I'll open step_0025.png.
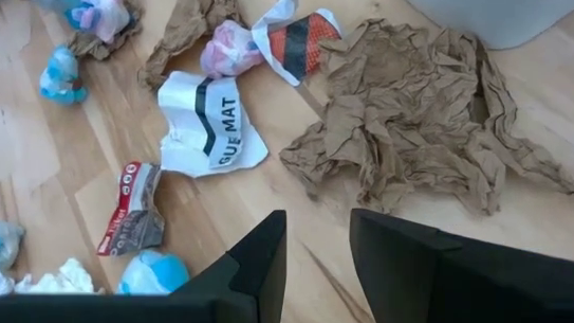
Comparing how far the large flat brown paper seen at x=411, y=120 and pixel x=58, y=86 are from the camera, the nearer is the large flat brown paper seen at x=411, y=120.
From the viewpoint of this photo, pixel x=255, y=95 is 30.3 cm away.
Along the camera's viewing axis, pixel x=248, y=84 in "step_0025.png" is 30.9 cm out.
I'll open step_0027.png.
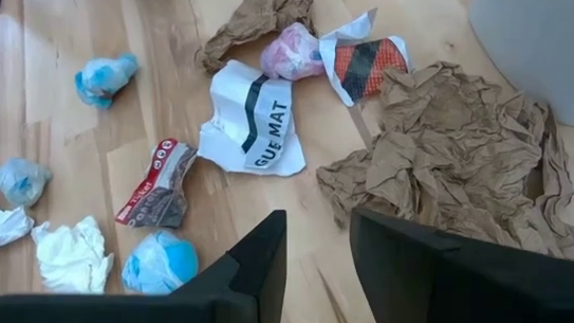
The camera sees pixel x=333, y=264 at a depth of 24.5 cm.
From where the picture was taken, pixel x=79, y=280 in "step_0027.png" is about 26.1 cm away.
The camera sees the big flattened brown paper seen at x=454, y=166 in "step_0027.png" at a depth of 24.2 cm.
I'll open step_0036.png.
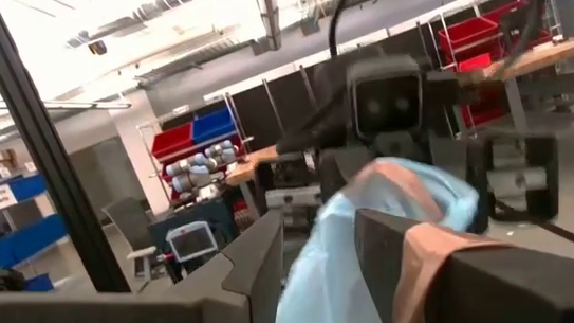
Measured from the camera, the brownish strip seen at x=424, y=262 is 6.3 cm away.
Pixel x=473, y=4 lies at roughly 393.8 cm from the camera.
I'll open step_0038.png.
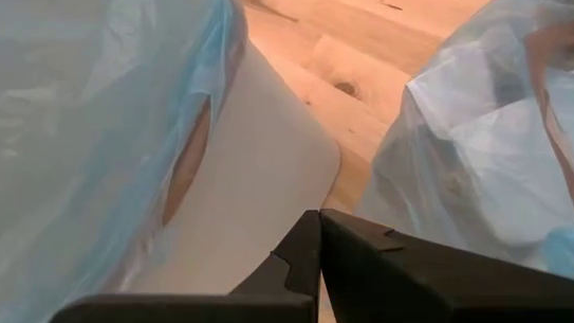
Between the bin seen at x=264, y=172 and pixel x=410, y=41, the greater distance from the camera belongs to pixel x=410, y=41.
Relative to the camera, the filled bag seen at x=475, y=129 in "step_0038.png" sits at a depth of 18.8 cm.
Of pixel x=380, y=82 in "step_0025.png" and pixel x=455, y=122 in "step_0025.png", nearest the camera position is pixel x=455, y=122 in "step_0025.png".
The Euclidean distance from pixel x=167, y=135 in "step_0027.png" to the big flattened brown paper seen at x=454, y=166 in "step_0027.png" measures 24.3 cm.
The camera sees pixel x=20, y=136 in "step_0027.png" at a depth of 35.7 cm.
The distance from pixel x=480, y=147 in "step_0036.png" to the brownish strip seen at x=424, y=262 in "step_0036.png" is 16.2 cm.
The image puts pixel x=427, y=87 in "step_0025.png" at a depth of 24.3 cm.
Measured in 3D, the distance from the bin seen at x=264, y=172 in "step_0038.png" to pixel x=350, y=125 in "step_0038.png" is 14.4 cm.
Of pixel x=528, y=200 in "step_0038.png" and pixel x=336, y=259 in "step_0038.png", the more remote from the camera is pixel x=528, y=200 in "step_0038.png".
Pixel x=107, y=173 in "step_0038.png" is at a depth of 13.2 cm.
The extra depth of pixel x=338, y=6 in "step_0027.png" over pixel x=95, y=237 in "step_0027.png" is 5.7 cm.
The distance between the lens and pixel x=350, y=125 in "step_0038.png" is 33.2 cm.
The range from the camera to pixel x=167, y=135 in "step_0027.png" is 31.7 cm.
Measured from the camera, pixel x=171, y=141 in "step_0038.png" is 14.0 cm away.
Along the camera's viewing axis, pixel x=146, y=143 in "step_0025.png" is 31.7 cm out.
